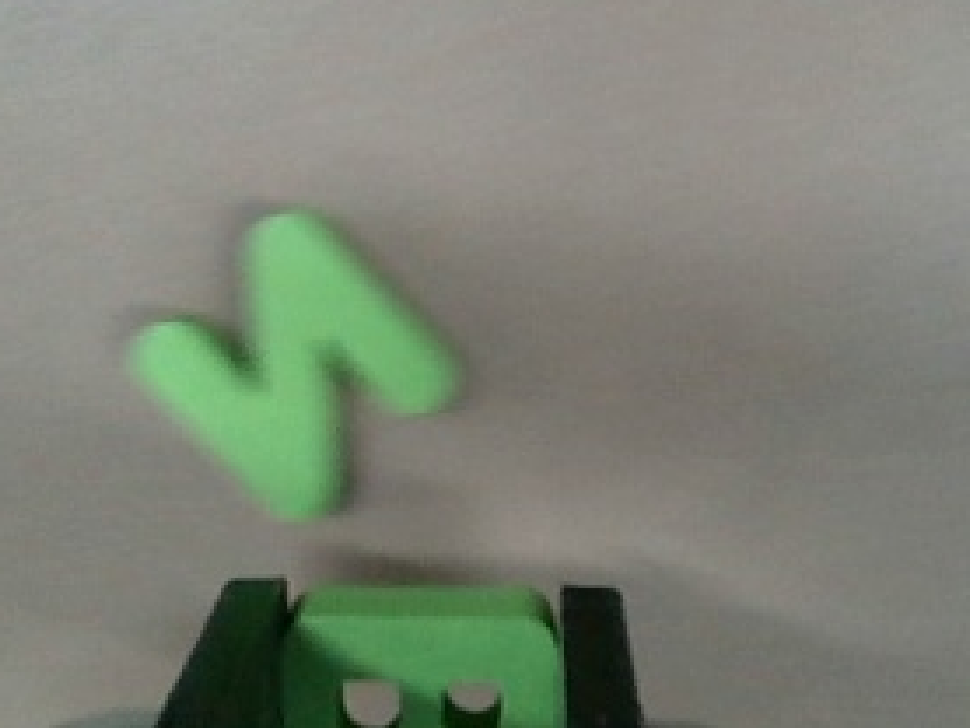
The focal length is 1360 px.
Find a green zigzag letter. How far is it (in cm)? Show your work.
Position in the image: (257, 400)
Edges: (210, 447), (383, 284)
Size in the image = sqrt((383 - 210)^2 + (447 - 284)^2) = 238 px
Real size: about 3.0 cm
Depth = focal length * real size / size in the image = 1360 * 3.0 / 238 = 17.1 cm
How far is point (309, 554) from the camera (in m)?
0.180
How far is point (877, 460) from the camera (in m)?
0.180
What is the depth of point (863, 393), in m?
0.180
